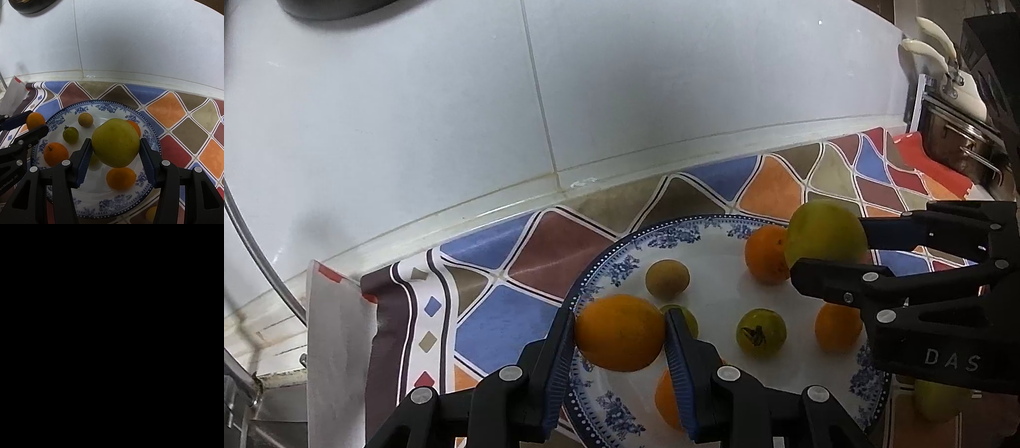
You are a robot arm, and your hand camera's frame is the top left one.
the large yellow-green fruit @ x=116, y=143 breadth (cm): 4.4
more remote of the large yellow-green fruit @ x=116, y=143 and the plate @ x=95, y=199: plate
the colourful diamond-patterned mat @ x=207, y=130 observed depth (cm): 19.3
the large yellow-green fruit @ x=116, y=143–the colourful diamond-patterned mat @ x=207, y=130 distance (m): 0.229
